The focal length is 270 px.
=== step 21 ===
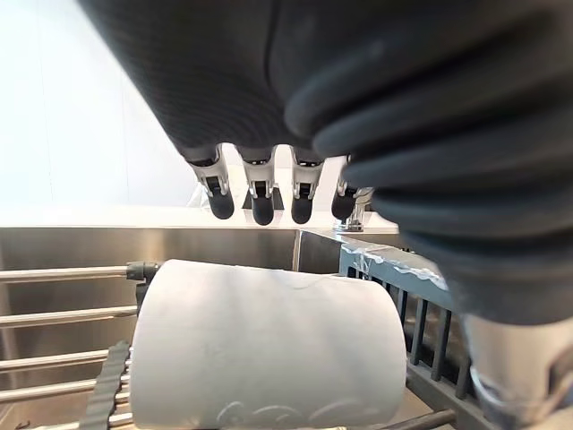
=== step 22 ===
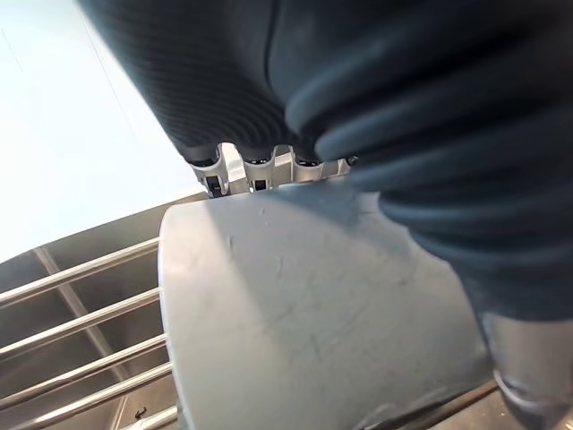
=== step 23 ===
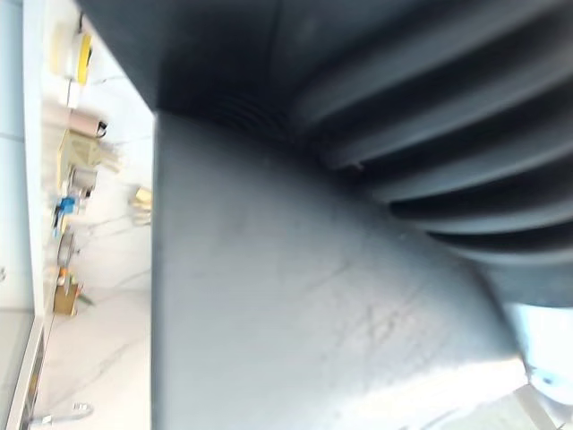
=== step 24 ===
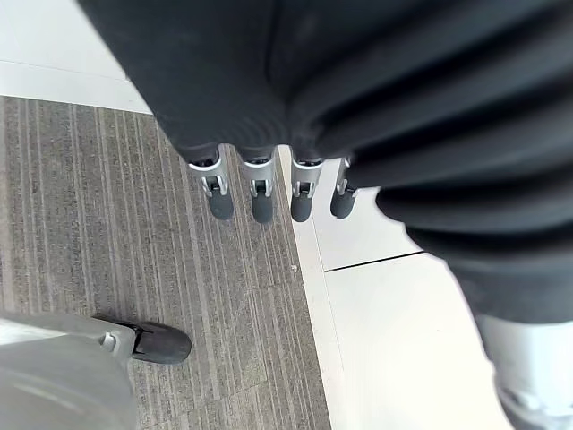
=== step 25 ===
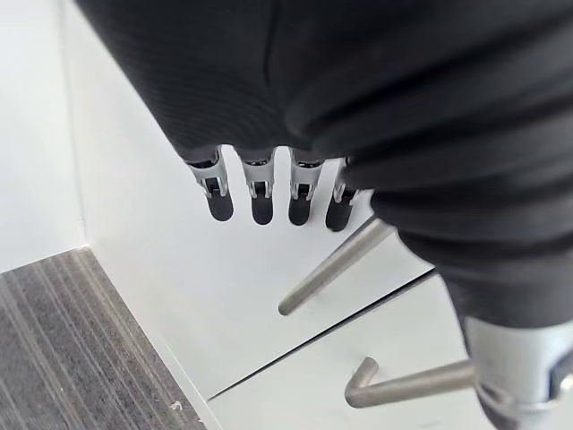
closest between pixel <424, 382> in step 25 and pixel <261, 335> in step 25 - Pixel <424, 382> in step 25.
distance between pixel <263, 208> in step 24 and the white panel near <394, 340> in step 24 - 0.479 meters.
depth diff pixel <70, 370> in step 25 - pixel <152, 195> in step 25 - 0.156 meters.
